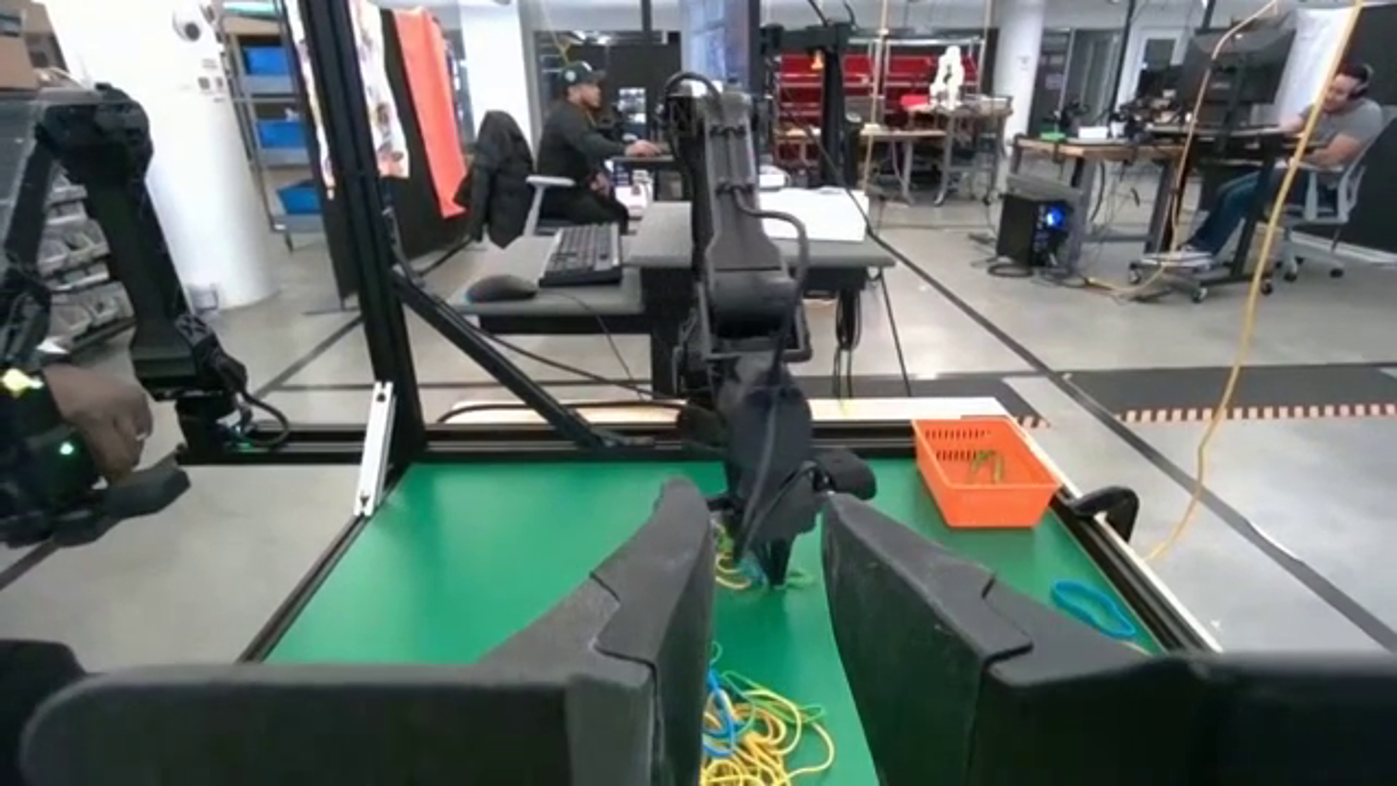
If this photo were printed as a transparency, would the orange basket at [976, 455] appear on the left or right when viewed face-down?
left
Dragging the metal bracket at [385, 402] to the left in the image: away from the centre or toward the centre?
away from the centre
